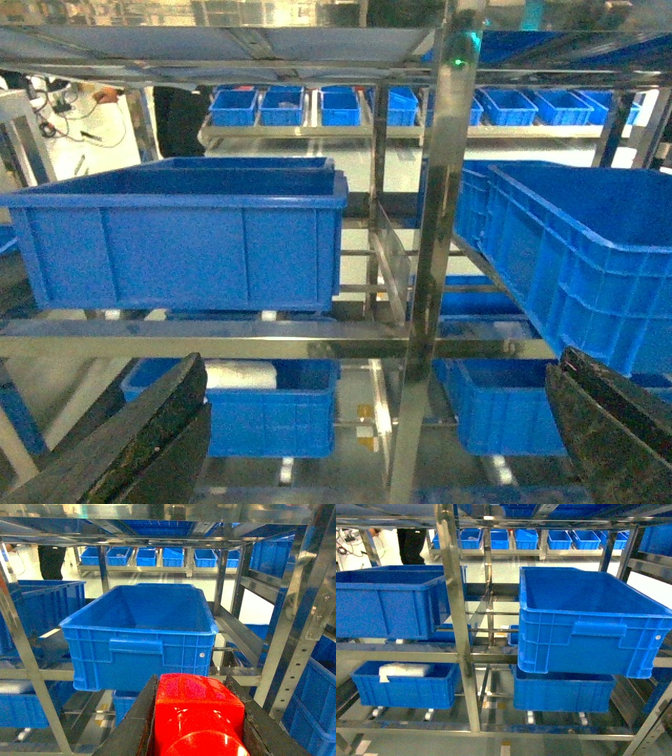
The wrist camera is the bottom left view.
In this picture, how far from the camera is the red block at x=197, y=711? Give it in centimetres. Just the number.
7.1
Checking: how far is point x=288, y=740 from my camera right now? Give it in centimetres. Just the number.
6.4
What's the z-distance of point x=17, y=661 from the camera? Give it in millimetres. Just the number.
624
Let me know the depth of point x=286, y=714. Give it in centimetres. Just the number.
82.0
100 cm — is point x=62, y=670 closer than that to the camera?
Yes
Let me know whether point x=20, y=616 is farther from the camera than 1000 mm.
No
